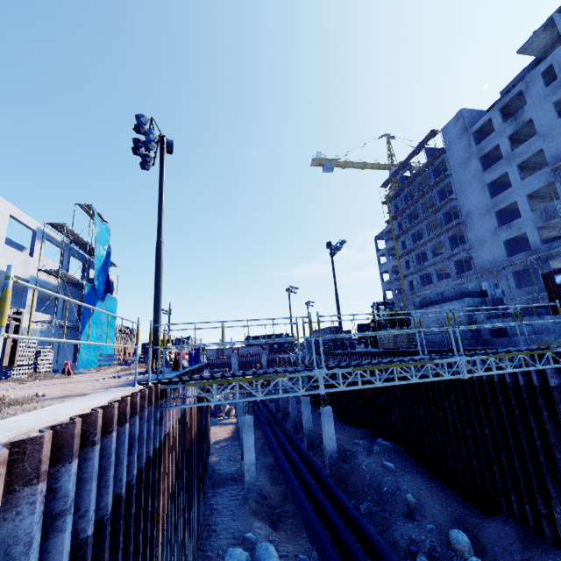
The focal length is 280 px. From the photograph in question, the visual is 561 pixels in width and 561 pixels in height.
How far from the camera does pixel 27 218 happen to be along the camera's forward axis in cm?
2114

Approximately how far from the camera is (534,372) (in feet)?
31.4

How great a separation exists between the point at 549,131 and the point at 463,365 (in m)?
37.2

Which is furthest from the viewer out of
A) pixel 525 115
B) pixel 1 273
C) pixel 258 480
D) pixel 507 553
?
pixel 525 115

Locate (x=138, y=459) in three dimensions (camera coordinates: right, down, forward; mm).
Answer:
(-2413, 3056, 4781)

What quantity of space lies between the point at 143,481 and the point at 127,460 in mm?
827

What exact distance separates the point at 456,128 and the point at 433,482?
4646cm

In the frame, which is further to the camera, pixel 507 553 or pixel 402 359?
pixel 507 553

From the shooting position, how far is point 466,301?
13.1m

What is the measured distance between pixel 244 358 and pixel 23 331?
58155 millimetres

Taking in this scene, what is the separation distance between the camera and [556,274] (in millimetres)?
22594

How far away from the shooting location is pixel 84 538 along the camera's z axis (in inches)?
114

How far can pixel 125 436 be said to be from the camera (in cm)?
404

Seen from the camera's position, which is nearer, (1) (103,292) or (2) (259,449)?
(2) (259,449)

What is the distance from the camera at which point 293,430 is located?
26.3m

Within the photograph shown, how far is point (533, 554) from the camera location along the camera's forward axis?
30.0 ft

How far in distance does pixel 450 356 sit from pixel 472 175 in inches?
1647

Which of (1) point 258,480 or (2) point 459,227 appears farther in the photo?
(2) point 459,227

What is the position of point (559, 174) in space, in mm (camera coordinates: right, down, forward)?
(28802, -10897, 28938)

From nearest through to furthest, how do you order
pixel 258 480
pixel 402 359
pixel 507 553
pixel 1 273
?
pixel 402 359
pixel 507 553
pixel 258 480
pixel 1 273

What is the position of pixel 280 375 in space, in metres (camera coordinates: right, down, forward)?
(0.01, 2.25, 6.64)

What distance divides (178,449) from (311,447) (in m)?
16.3

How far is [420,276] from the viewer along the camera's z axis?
5025 centimetres
